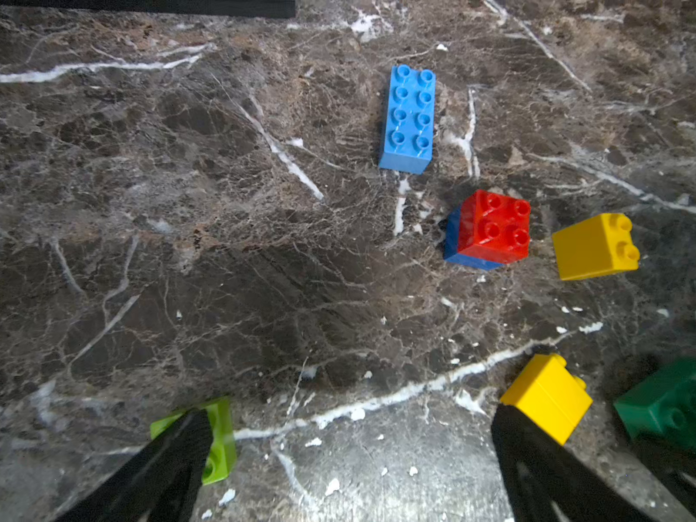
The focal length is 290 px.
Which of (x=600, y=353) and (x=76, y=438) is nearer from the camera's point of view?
(x=76, y=438)

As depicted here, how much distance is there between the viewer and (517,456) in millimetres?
84

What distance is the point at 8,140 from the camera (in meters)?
0.179

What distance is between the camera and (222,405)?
0.502 feet

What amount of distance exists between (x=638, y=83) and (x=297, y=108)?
291 mm

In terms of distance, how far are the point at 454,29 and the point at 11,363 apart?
0.361m

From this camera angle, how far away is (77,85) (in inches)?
7.52

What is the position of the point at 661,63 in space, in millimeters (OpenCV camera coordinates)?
(278, -164, 256)

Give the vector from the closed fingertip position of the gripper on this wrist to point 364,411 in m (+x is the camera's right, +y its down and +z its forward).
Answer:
(0.010, 0.033, 0.074)

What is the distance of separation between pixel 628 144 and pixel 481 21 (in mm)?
152

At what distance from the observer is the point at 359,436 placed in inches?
6.59

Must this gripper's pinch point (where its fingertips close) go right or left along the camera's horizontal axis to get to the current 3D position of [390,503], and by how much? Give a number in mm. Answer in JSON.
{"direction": "right", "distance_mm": 24}

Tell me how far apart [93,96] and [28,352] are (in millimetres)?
153

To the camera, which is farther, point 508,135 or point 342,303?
point 508,135

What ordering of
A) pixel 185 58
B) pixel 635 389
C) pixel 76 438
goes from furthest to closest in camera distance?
pixel 185 58
pixel 635 389
pixel 76 438

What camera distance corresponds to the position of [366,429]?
16.8cm

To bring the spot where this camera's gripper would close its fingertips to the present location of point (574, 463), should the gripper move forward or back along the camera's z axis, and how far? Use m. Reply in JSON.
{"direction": "back", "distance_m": 0.027}

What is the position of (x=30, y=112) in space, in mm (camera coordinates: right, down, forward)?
(-204, -90, 184)

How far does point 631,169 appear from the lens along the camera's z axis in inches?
8.99

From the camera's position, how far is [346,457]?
16.4 centimetres

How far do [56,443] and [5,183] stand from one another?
0.144 m

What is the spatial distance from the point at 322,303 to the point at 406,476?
0.102 metres

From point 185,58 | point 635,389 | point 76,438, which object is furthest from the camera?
point 185,58

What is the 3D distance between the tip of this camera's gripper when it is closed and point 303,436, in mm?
83

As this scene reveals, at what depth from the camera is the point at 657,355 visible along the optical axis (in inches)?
7.82

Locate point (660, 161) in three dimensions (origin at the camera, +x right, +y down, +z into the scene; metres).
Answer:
(0.251, -0.075, 0.233)

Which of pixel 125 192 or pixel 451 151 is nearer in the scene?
pixel 125 192
